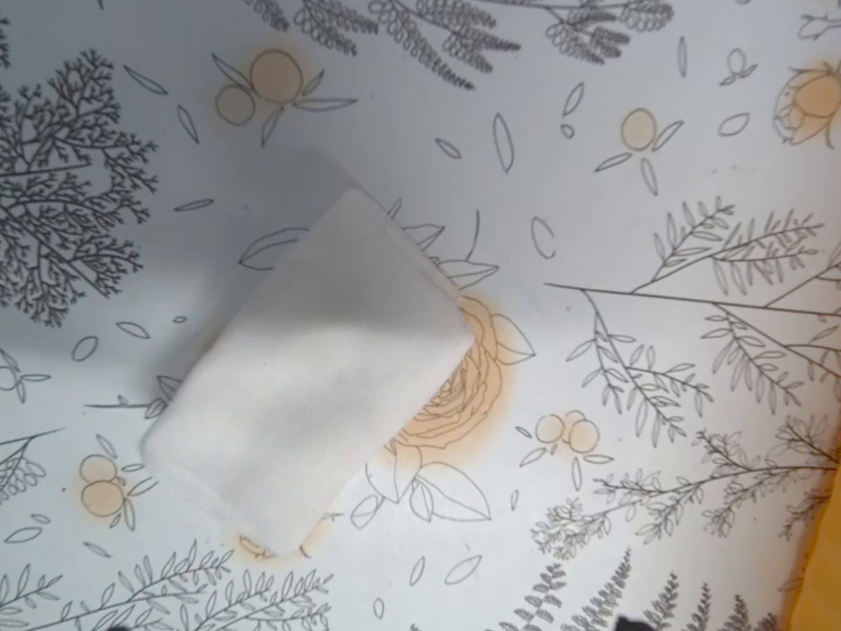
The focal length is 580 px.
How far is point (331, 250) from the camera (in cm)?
14.1
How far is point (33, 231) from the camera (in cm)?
13.3
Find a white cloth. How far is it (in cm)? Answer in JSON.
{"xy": [313, 383], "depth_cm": 14.3}
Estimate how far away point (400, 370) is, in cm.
14.5
